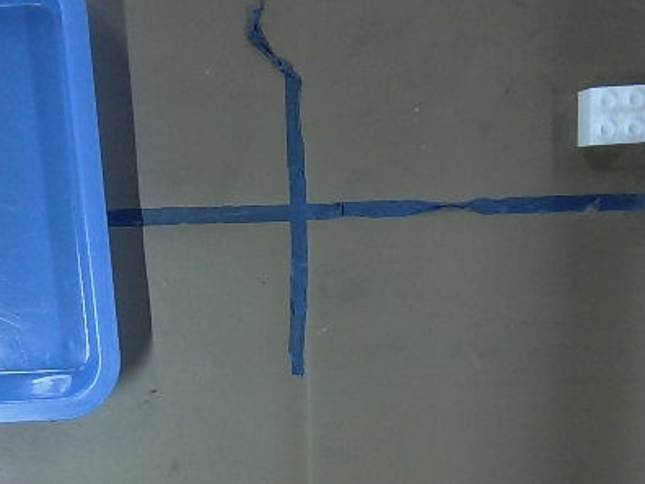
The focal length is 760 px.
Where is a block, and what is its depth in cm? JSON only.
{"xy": [614, 110], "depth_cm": 42.6}
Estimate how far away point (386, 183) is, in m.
0.453
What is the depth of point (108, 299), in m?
0.435
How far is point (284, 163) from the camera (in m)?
0.451
